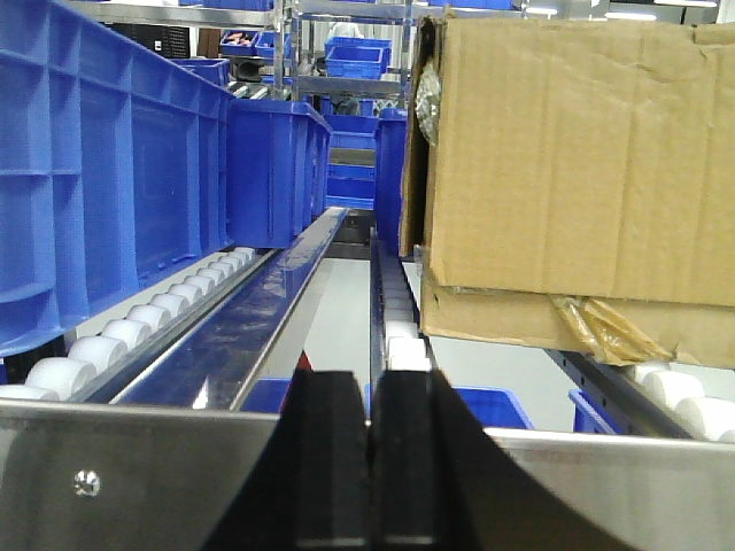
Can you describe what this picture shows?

Dark gripper fingers point toward a metal rack with white rollers, with blue plastic bins on the left and a worn cardboard box on the right.

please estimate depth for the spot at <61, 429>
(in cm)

Around 19.9 cm

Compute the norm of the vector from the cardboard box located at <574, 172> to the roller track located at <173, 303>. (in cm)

Around 29.0 cm

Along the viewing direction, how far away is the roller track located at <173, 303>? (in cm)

Around 42.4 cm

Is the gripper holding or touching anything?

No, the gripper doesn't appear to be holding anything.

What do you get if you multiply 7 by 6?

Multiplying 7 by 6 gives 42.

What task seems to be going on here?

Handling boxes and bins on a roller rack.

